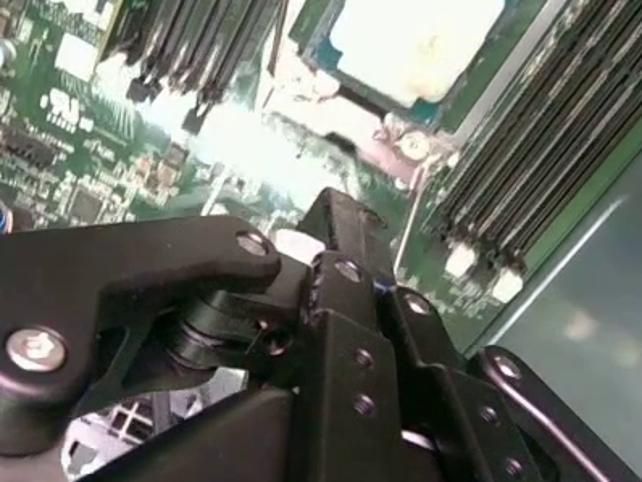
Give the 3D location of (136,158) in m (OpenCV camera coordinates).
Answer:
(-0.070, -0.031, 0.240)

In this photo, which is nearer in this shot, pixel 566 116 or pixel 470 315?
pixel 566 116

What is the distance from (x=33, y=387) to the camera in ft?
0.206

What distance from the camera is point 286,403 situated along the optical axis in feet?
0.277

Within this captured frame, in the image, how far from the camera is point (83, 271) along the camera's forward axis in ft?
0.273

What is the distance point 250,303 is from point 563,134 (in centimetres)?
15.5

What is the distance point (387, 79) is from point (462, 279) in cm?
8.6

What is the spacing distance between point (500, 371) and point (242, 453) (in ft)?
0.200

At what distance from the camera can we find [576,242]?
0.237 metres

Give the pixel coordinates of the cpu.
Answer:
[421,10]

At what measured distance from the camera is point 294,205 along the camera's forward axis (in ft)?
0.800

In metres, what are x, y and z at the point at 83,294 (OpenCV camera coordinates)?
(-0.030, 0.007, 0.079)

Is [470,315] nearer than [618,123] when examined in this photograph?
No

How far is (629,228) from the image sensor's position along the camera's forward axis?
0.214 meters

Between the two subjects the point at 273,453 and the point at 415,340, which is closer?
the point at 273,453

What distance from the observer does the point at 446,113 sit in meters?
0.223

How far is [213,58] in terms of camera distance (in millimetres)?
219

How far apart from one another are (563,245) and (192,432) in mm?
198
